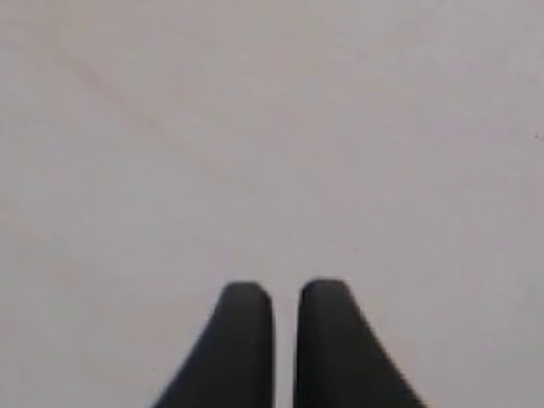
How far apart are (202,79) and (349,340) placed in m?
0.121

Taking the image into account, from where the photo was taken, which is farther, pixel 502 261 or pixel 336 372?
pixel 502 261

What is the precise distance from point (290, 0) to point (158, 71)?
35mm

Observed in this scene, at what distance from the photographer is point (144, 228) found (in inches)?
8.60

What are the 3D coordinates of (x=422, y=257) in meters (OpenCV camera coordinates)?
(0.032, 0.011, 0.206)

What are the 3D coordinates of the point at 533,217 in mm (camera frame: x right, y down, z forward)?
(55, 3, 200)

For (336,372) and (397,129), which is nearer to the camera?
(336,372)

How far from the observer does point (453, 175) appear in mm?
203

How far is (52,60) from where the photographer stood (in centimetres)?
21.9

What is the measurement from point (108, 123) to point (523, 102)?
9.3cm

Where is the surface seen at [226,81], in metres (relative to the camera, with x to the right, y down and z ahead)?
(-0.010, -0.028, 0.211)

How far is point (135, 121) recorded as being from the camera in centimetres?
21.7

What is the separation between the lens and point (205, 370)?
0.310 feet

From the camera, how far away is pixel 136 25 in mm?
214

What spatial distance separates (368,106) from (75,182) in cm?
7.1

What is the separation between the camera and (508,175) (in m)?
0.200

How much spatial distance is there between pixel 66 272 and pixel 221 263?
0.122 ft

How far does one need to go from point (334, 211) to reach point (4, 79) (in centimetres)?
8.4

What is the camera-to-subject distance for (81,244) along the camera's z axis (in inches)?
8.74

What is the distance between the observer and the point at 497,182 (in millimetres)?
201
